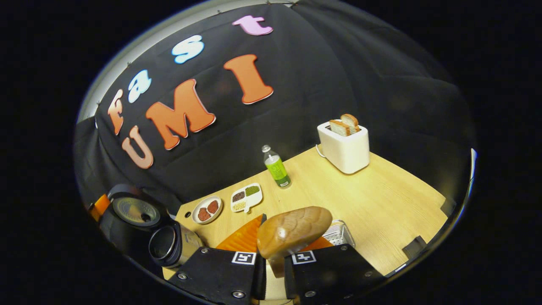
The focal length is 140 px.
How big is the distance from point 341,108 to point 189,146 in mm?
860

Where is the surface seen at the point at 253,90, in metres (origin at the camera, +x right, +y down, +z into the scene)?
(-0.086, -0.346, 0.560)

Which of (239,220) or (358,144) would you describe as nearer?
(358,144)

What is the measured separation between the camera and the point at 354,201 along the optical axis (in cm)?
33.0

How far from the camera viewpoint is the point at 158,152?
572mm

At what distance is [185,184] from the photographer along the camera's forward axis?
69.6 cm

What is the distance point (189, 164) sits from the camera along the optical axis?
2.139ft

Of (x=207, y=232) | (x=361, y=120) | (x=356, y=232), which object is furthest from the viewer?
(x=361, y=120)

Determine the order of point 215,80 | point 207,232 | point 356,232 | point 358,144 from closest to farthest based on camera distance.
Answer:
point 356,232 → point 358,144 → point 207,232 → point 215,80

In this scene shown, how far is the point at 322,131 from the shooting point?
49.3cm

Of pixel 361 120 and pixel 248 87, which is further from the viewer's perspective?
pixel 361 120

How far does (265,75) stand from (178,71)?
0.457m

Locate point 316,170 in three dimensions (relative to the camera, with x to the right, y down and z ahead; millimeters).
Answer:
(185, 68, 544)

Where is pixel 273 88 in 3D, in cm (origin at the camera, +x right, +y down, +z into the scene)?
(0.7, -36.2, 57.2)

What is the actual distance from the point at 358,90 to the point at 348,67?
0.161m

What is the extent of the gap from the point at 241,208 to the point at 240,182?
0.739 ft

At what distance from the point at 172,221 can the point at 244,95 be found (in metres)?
0.680

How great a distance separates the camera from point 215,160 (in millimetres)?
674

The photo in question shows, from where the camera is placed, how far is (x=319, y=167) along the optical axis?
1.791ft

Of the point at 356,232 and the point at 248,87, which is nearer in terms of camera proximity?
the point at 356,232

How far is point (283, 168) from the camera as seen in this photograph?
1.611 ft

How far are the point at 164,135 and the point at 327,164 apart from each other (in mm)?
824

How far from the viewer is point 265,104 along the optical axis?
60.1 cm
